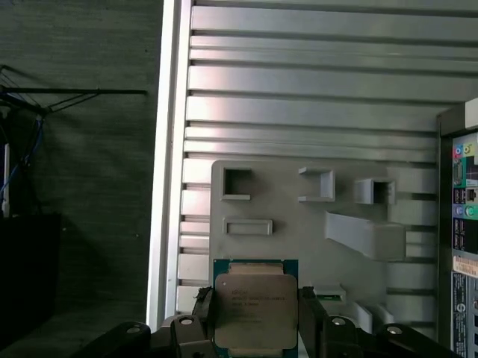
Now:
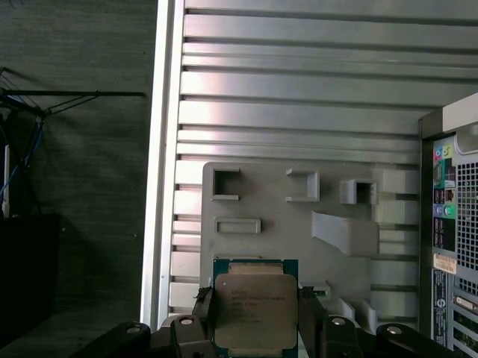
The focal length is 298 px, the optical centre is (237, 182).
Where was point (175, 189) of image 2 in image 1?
[183, 188]
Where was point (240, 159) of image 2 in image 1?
[250, 158]
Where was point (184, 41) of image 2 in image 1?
[191, 34]
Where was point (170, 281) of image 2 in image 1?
[177, 285]
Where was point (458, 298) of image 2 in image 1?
out of view
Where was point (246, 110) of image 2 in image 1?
[257, 106]
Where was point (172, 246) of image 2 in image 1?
[180, 248]
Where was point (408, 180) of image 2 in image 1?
[425, 179]
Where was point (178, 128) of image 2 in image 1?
[186, 125]
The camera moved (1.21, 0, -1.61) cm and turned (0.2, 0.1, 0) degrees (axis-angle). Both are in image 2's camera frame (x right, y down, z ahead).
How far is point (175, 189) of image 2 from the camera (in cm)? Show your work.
Match in image 1: (183, 188)
Lens distortion: small
With the camera's turn undone = (183, 188) rotated by (-0.2, -0.1, 0) degrees = (182, 189)
Shift in x = 182 - 175 = 7 px, too small to triangulate
Depth by eye: about 39.3 cm
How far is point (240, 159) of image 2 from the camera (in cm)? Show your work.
Match in image 1: (250, 158)
Lens distortion: small
With the camera's turn undone = (250, 158) rotated by (-0.2, -0.1, 0) degrees = (249, 159)
Shift in x = 249 - 240 = 9 px, too small to triangulate
Depth by eye: about 39.1 cm
